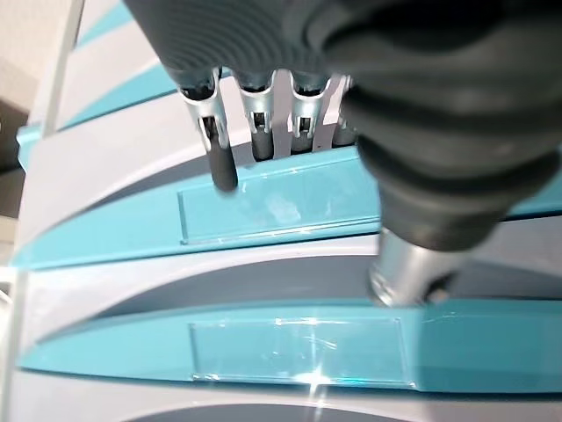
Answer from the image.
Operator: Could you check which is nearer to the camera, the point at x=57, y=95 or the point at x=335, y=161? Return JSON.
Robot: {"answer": "point at x=335, y=161"}
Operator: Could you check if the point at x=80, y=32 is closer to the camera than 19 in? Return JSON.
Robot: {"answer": true}
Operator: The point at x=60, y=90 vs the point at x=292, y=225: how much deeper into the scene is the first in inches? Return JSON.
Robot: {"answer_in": 6.1}
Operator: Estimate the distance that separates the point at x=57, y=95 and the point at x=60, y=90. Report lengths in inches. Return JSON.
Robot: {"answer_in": 0.2}
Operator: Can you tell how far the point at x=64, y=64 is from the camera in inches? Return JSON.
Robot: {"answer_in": 10.9}
